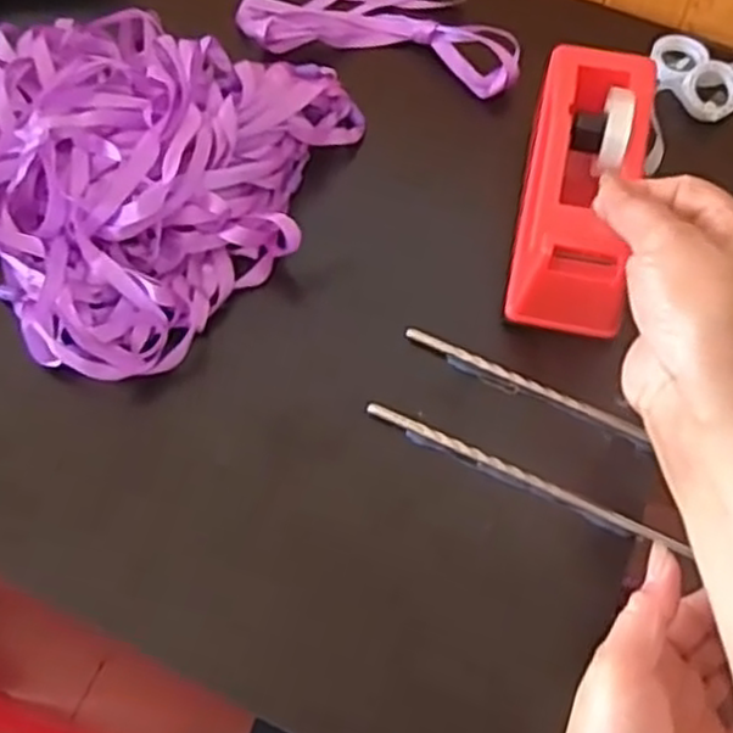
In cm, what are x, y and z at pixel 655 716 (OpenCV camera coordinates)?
(11.3, 13.7, 34.9)

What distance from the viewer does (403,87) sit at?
1.840 ft

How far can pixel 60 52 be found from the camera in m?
0.522

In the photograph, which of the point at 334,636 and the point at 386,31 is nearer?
the point at 334,636

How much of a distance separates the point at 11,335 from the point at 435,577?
0.847 ft

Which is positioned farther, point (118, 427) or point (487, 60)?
point (487, 60)

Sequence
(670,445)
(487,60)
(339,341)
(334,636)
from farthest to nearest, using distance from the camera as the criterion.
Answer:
(487,60), (339,341), (334,636), (670,445)

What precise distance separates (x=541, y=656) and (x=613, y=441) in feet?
0.366

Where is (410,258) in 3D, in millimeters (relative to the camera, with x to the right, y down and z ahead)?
(26, -62, 501)

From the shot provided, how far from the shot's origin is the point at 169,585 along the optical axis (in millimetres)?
419

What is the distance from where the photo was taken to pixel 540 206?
46.2 cm

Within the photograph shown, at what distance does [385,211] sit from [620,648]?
276mm

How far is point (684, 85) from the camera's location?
21.48 inches

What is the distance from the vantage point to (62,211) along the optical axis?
1.533ft

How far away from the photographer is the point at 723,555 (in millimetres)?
340

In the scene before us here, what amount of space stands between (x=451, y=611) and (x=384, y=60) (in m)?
0.352

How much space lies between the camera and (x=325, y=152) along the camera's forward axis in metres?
0.545

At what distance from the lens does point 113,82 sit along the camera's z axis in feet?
1.716

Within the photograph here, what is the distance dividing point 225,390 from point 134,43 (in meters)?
0.254

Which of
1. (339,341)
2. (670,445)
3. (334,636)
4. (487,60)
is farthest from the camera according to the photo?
(487,60)

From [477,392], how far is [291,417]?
0.099 m

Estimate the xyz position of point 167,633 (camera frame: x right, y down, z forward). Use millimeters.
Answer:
(-92, 123, 411)

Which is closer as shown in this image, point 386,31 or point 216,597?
point 216,597
